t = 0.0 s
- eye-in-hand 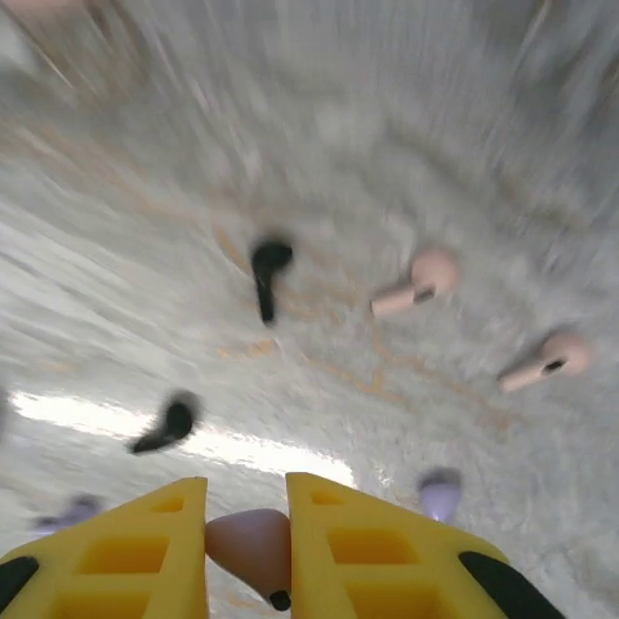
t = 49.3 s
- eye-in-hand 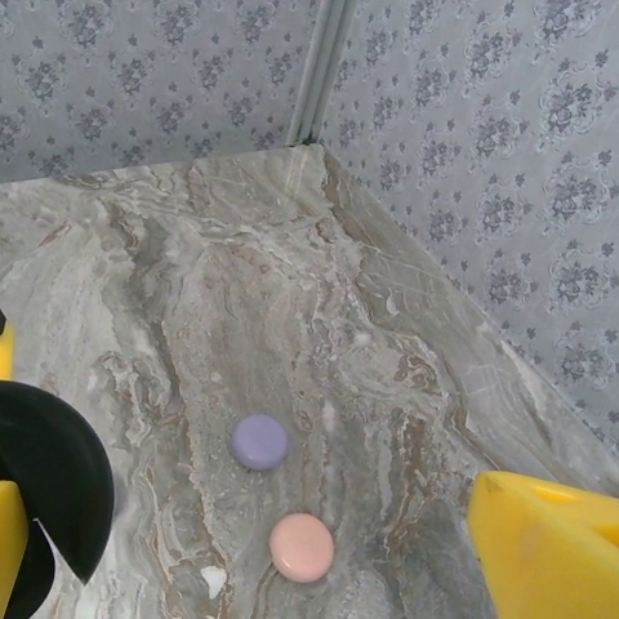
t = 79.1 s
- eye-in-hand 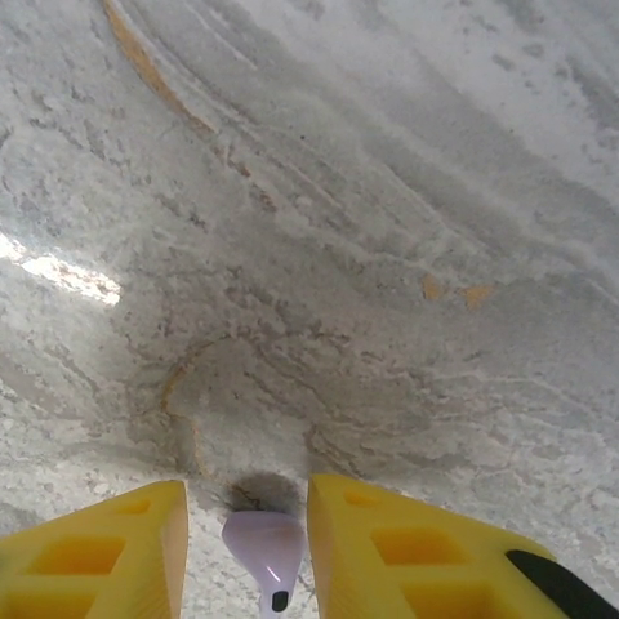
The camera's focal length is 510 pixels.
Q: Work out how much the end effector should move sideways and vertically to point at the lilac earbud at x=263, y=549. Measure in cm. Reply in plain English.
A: Correction is 0.3cm to the right and 1.1cm down.
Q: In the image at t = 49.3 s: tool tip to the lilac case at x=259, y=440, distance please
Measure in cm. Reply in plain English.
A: Something like 34.7cm.
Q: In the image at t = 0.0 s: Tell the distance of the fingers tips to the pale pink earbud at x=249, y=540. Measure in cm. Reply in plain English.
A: Close to 1.0cm.
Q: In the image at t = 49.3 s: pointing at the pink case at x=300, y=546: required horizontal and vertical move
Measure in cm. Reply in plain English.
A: That's 4.3cm to the right and 25.3cm down.
